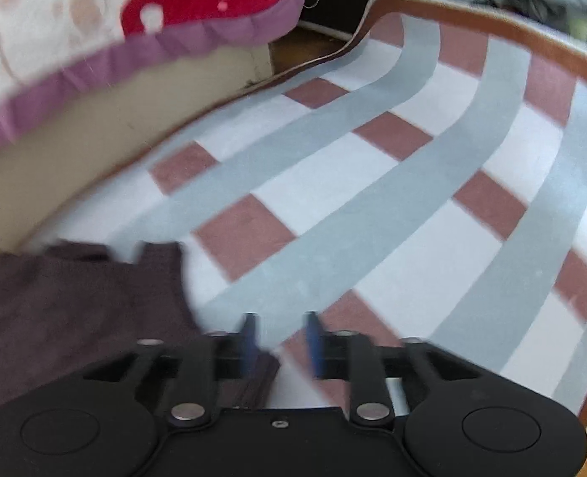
I want to know how far pixel (63, 354) is from the camera. Use cm. Roughly is fine. Return JSON. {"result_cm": 21}
Between pixel (399, 24) and pixel (251, 249), which is further from where the shot was taken? Return JSON. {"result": "pixel (399, 24)"}
Tell me: pixel (114, 331) or pixel (469, 95), which is nearer the camera? Return JSON. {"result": "pixel (114, 331)"}
Give the depth of the brown garment at (66, 316) relative to the camera. Use cm. Roughly is fine. Return JSON. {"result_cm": 23}
From where the camera sits, does pixel (92, 457) lie nearer than the mat at (368, 177)? Return JSON. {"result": true}
What distance separates pixel (539, 149) from the camera, in cm? Roughly is fine. Return JSON. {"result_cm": 28}
